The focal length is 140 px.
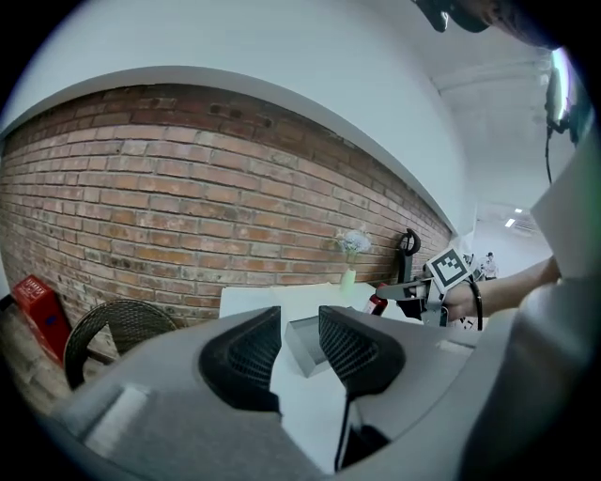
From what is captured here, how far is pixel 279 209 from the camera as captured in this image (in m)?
0.52

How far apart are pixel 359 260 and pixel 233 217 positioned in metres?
0.68

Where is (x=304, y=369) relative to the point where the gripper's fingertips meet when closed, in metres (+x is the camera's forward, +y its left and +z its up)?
(0.132, -0.003, -0.230)

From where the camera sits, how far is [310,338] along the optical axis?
33.7 cm

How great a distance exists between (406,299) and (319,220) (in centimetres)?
44.2

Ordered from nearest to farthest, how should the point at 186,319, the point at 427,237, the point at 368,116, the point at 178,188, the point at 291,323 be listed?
1. the point at 291,323
2. the point at 178,188
3. the point at 368,116
4. the point at 186,319
5. the point at 427,237

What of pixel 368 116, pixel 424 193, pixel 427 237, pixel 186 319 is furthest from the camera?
pixel 427 237

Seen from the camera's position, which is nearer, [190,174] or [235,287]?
[190,174]

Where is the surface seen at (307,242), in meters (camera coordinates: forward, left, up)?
(0.604, -0.033, -0.017)

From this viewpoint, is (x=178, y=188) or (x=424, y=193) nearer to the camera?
(x=178, y=188)

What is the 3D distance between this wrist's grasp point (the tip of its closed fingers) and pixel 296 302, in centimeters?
31.4

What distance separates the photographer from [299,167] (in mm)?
515

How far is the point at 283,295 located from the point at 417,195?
1235mm

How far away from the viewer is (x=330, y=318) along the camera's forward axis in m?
0.09

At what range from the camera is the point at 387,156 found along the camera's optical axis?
538 mm

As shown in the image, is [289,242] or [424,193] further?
[424,193]

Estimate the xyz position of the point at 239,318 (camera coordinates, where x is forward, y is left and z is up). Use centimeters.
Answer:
(7.7, 3.7, -4.9)

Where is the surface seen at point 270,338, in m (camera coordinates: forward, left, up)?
(0.085, 0.020, -0.069)

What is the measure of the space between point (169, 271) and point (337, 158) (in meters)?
0.82

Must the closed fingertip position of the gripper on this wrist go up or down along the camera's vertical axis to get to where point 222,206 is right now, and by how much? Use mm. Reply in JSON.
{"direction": "up", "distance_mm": 164}

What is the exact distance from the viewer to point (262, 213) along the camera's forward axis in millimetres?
501

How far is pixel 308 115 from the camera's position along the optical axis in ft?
1.35

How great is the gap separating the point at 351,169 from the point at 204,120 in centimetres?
63.6

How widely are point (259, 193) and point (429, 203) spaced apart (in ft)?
4.30

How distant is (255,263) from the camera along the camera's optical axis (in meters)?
0.53

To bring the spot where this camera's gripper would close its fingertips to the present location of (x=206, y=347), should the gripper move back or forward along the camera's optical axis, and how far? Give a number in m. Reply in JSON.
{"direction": "back", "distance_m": 0.066}

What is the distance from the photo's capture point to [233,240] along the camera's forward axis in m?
0.48
